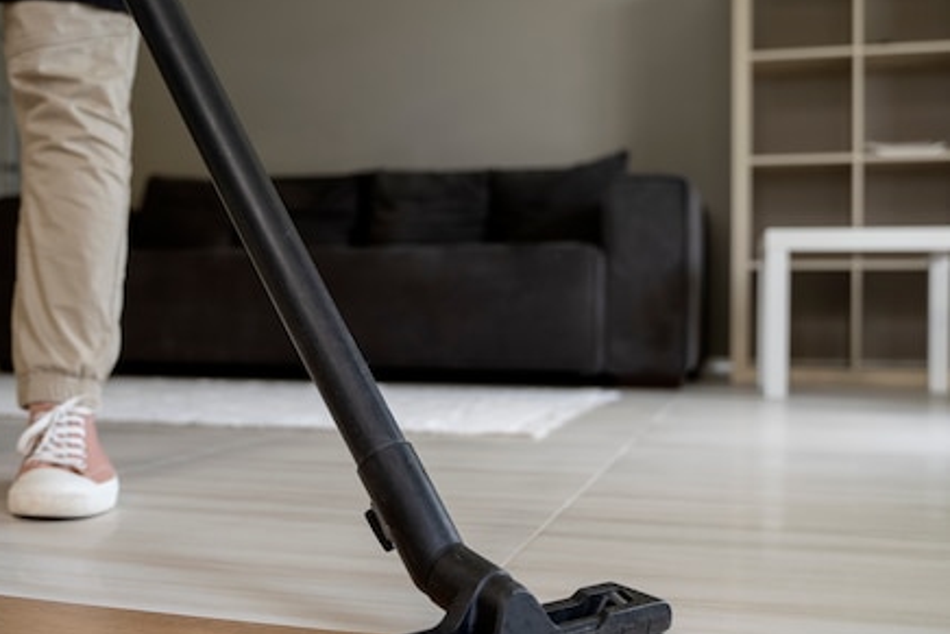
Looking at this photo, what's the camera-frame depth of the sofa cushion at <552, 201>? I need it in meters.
Maybe 4.955 m.

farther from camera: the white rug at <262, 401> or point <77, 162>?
The white rug at <262, 401> is the farther one.

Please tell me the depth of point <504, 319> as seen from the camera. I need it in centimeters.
That's 445.1 cm.

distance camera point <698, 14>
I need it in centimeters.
531.5 cm.

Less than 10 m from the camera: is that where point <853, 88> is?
Yes

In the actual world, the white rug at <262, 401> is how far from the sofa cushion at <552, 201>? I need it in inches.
I get 62.6 in.

